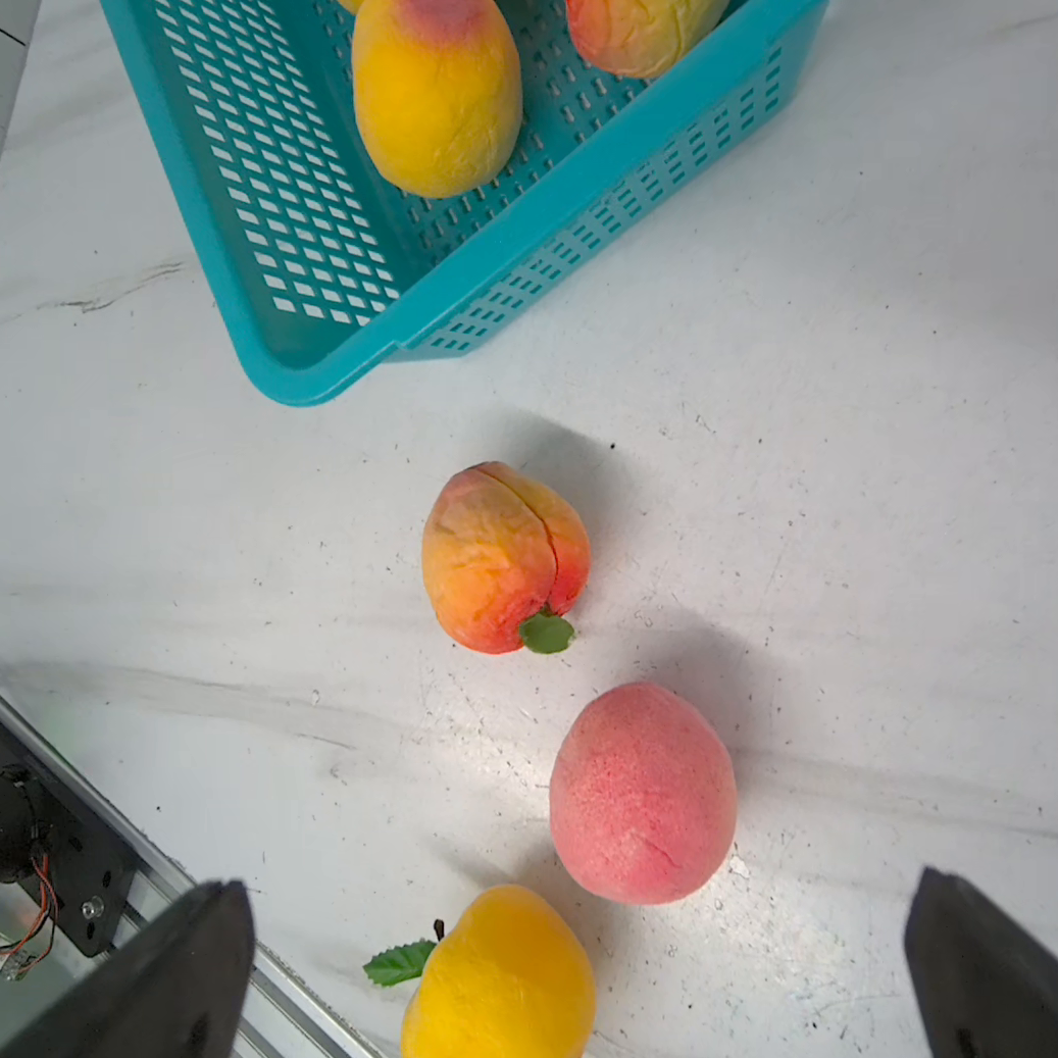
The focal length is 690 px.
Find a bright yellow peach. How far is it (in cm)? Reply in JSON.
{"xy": [439, 94], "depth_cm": 27.6}
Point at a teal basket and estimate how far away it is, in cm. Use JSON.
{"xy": [357, 272], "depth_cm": 32.3}
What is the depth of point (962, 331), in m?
0.26
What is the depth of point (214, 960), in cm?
8.8
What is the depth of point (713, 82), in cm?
19.6
